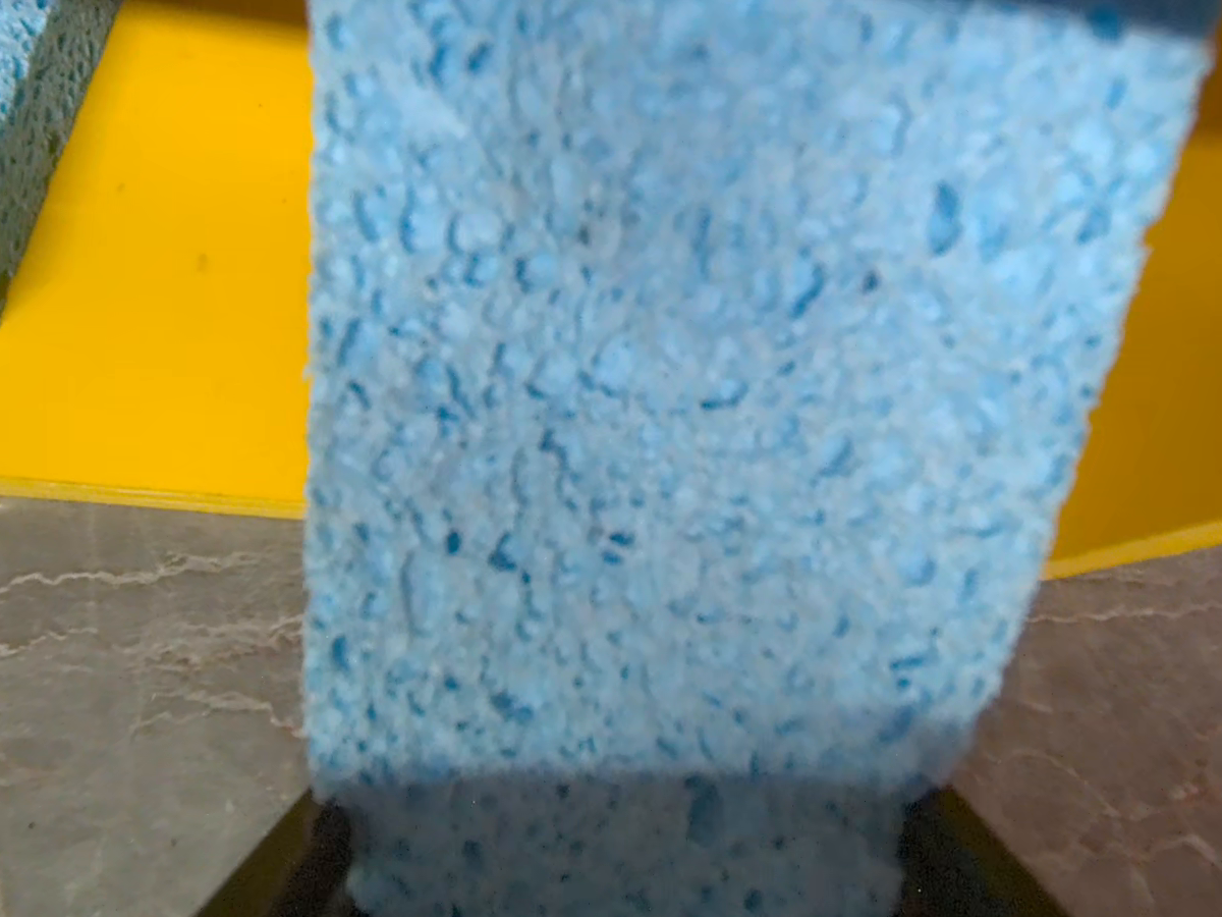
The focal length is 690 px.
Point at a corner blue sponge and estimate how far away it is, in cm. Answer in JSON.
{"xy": [754, 123], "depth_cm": 5.4}
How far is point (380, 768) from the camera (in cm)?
6.7
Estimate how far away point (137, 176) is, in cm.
14.3
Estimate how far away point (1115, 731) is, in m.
0.14
